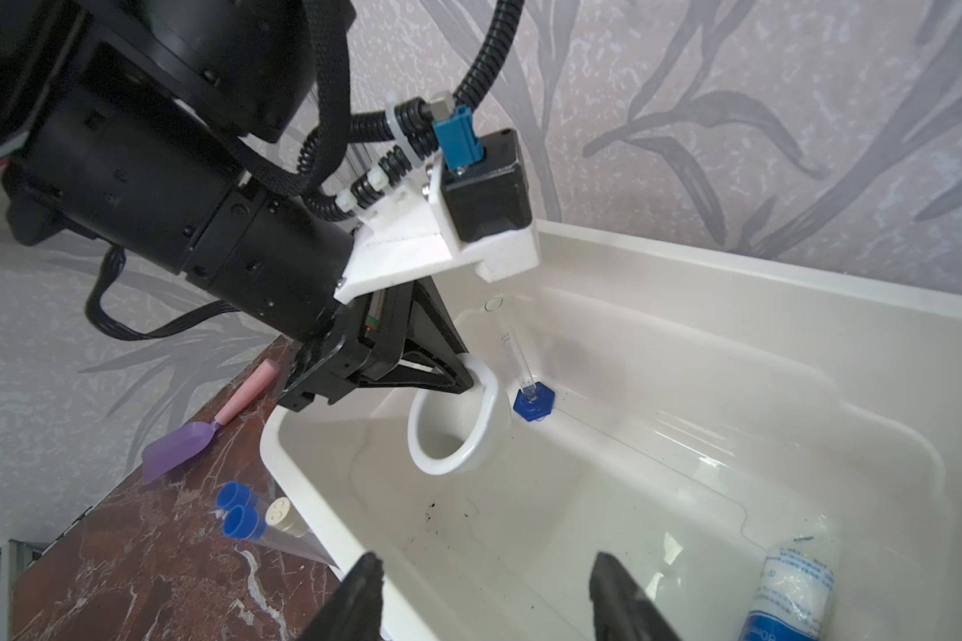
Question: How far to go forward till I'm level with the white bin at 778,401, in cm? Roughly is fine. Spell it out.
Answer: fourteen centimetres

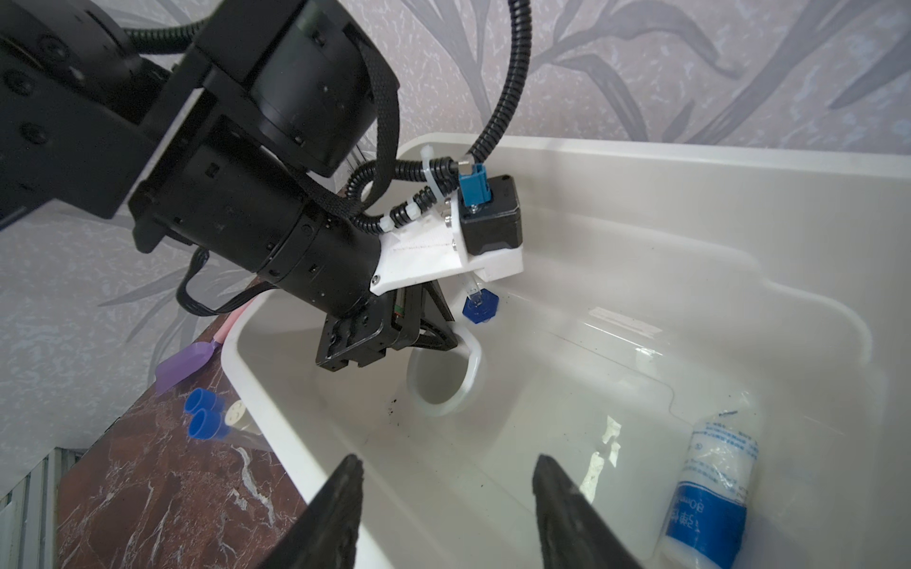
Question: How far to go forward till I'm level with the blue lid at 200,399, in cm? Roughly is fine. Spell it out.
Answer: ten centimetres

